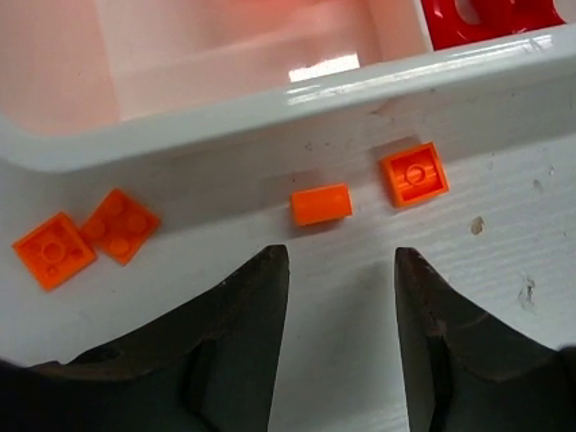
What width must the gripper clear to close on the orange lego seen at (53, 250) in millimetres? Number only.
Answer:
17
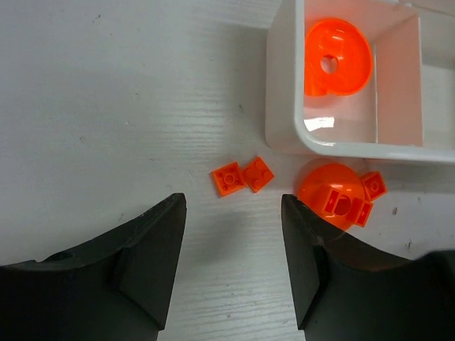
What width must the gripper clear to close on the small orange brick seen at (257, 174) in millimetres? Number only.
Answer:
16
